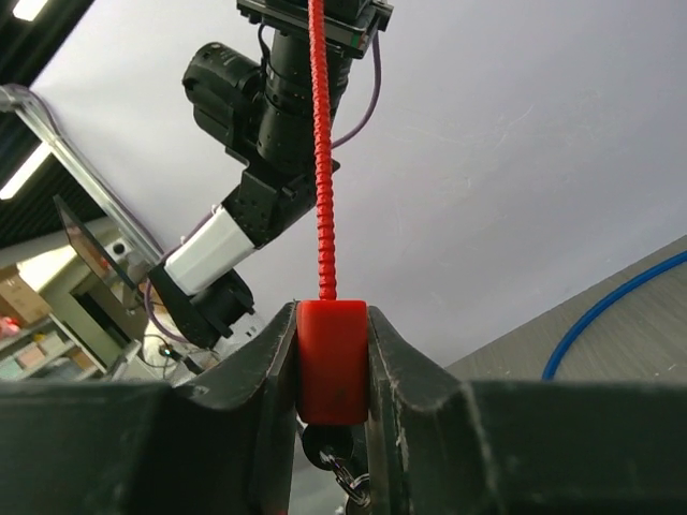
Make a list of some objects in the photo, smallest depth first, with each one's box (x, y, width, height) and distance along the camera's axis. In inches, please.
black monitor: [54, 195, 88, 109], 32.8 in
cardboard box: [70, 349, 24, 21], 151.2 in

